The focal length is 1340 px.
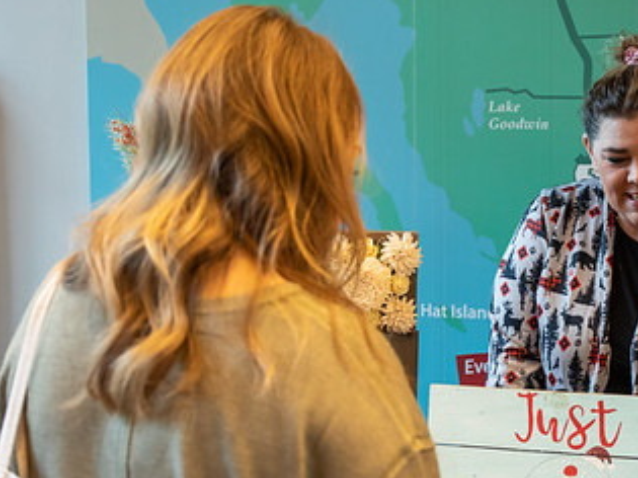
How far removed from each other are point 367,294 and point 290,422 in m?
1.15

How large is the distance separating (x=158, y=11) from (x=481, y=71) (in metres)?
1.07

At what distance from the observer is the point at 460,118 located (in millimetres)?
4003

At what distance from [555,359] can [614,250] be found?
0.26 meters

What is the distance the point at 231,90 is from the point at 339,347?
0.80ft

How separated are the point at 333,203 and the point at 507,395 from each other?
0.92 m

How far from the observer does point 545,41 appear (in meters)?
3.90

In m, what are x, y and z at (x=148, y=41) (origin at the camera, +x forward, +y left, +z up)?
(4.38, 0.53, 0.62)

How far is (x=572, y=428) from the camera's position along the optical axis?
199 centimetres

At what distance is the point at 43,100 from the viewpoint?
4579mm

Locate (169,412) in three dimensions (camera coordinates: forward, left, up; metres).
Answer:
(1.10, 0.12, -0.14)

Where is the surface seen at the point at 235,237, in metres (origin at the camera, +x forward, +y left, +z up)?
(1.16, 0.07, 0.00)

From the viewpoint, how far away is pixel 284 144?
1.18 m

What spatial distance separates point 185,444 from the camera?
43.4 inches

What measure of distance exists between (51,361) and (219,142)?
0.24 metres

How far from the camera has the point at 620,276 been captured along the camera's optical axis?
9.04 feet

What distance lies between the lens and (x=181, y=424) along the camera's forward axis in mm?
1100

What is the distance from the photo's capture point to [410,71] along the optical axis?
4058 millimetres
